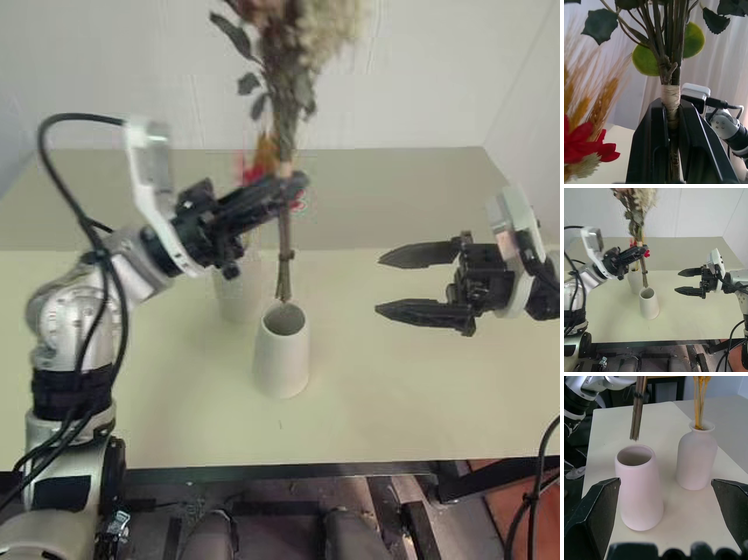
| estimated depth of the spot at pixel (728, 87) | 0.866 m |
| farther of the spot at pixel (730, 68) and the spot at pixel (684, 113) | the spot at pixel (730, 68) |
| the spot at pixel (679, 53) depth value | 0.078 m |
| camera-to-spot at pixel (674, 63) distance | 0.077 m |
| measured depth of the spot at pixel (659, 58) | 0.079 m |
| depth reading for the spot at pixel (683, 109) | 0.078 m |
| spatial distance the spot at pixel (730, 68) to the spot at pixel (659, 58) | 0.888 m |
